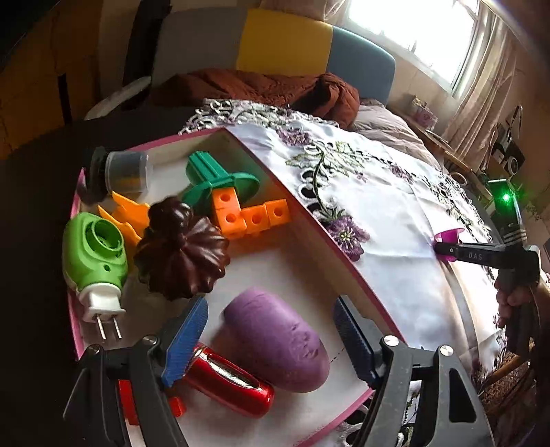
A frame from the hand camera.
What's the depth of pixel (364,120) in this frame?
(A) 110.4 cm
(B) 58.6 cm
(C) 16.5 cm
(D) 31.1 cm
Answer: (B)
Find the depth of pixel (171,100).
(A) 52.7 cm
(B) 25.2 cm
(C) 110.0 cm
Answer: (A)
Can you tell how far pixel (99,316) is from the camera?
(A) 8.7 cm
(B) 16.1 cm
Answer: (A)
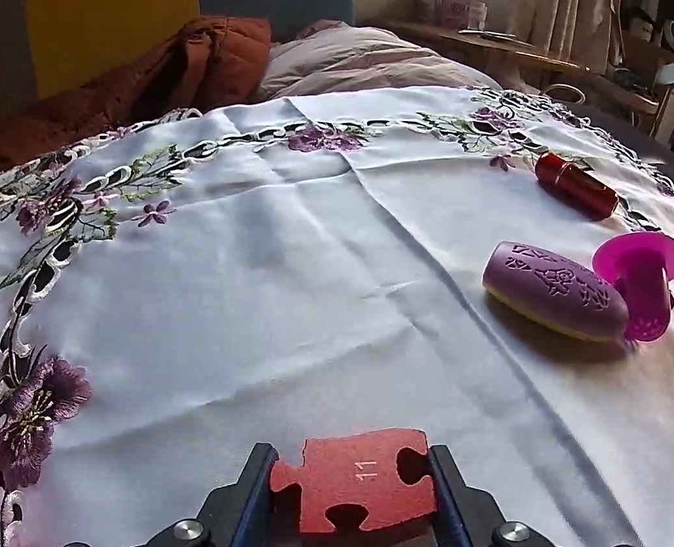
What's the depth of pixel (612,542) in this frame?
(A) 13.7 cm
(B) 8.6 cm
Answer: (B)
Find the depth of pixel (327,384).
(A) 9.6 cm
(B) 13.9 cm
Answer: (B)
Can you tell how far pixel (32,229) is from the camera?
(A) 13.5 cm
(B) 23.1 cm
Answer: (B)
